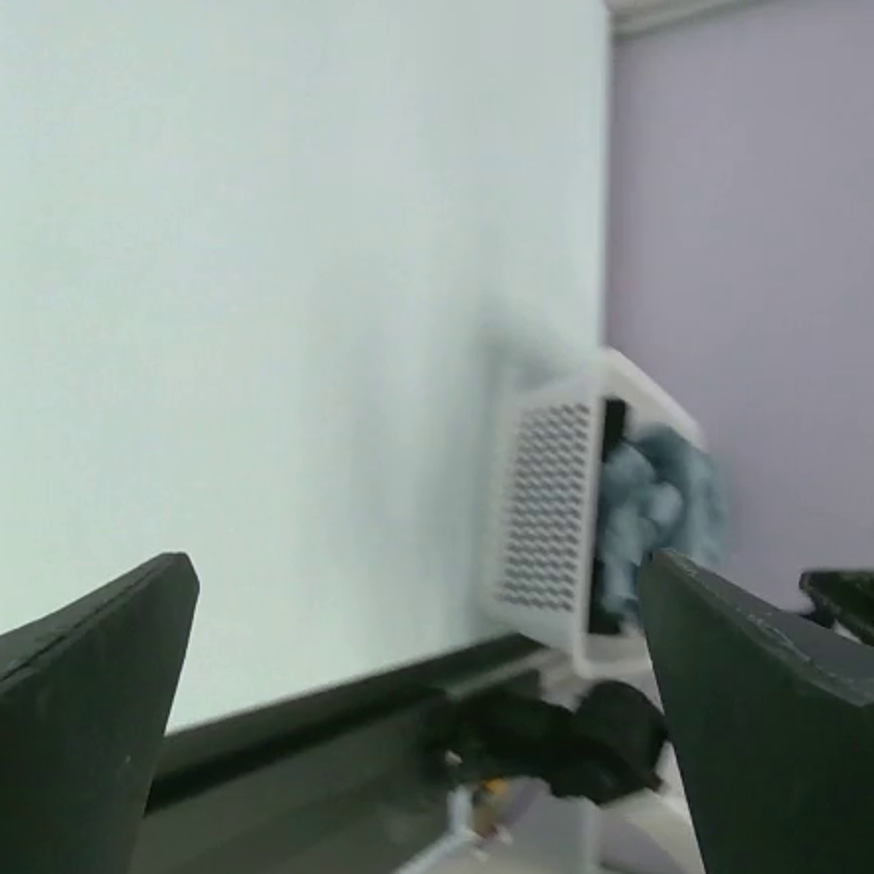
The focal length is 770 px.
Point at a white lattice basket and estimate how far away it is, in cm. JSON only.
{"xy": [544, 485], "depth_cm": 63.3}
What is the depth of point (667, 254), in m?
0.908
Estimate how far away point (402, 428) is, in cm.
56.4
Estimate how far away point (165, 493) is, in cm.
38.5
